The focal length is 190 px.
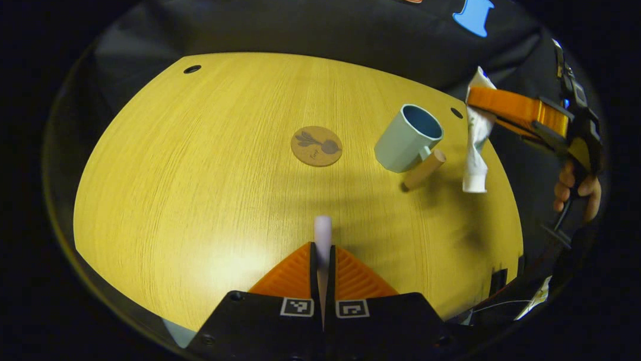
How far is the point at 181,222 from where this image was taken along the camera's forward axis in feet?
0.544

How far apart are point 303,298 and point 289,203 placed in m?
0.138

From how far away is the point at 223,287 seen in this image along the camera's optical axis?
5.75 inches

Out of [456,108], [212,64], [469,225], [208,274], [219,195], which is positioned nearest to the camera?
[208,274]

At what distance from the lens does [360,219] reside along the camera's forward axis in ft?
0.711

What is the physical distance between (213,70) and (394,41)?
0.494m

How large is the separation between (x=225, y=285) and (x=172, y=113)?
29.8 cm

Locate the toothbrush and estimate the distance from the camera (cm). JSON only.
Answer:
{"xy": [321, 231], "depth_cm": 13.9}

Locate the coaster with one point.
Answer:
[316, 145]

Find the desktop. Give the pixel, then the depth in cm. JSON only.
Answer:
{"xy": [183, 192], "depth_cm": 18.2}

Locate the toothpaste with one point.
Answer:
(476,151)

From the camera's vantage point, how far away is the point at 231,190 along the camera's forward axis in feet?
0.651

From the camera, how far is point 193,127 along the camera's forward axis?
0.736ft

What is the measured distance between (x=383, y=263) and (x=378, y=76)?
48.3 cm

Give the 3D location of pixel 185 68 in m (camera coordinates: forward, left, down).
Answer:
(0.290, 0.331, -0.299)

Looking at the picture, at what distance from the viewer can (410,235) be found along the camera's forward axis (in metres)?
0.220

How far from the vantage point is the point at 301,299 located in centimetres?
7.1

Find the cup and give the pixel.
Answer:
(408, 138)

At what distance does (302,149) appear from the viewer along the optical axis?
9.60 inches

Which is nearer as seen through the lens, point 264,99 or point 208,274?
point 208,274

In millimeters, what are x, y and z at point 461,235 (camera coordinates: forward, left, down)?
(238, -231, 107)

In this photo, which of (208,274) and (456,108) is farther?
(456,108)
